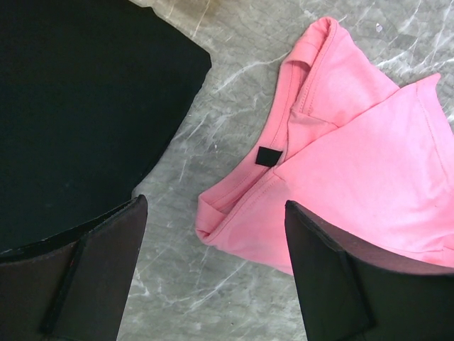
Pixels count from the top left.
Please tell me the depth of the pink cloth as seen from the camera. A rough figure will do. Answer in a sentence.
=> The pink cloth lies at roughly 26 cm from the camera.
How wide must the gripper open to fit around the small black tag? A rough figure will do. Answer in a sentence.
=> A grasp on the small black tag requires a jaw opening of about 2 cm.
